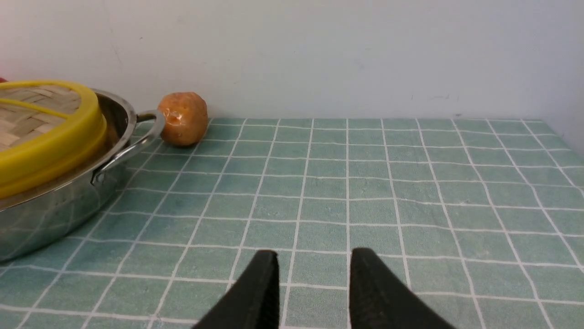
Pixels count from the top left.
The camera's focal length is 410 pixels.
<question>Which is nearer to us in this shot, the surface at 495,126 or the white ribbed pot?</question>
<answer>I can't find the white ribbed pot in this picture.</answer>
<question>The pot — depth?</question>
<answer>34.2 centimeters</answer>
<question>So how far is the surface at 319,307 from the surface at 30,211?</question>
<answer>23.7 centimeters</answer>
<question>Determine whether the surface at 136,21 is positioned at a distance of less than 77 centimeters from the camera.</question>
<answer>yes</answer>
